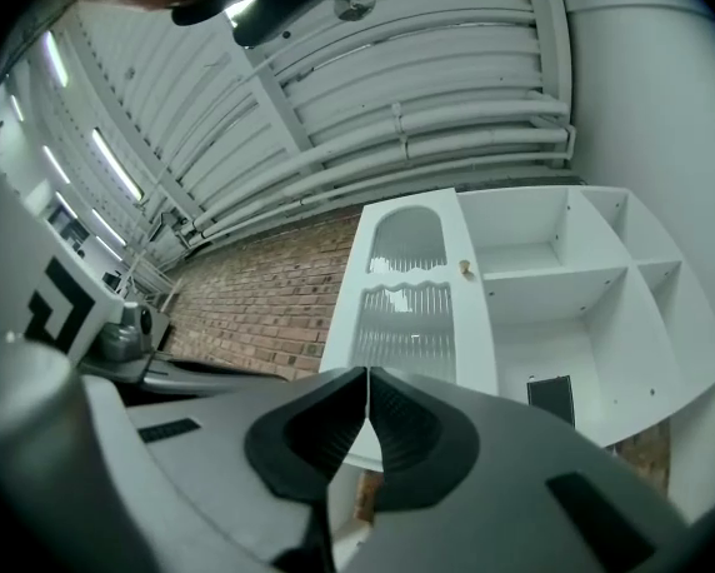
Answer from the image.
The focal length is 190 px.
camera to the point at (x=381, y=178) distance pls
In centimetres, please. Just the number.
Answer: 108.1
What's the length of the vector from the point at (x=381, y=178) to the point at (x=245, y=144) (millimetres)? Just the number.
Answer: 1353
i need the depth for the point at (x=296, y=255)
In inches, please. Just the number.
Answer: 47.2
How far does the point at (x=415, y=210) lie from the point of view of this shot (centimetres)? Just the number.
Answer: 51.1
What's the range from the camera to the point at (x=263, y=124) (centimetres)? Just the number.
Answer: 118.6
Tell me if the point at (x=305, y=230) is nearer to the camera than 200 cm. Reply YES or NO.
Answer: YES
